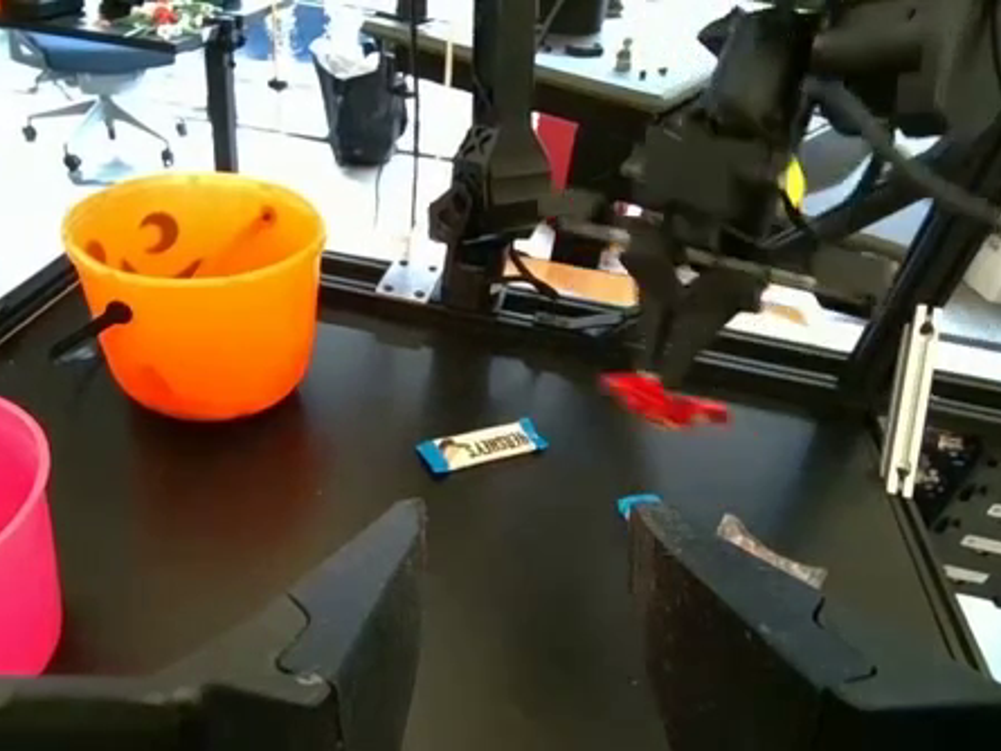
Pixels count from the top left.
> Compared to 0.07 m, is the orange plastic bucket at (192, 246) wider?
yes
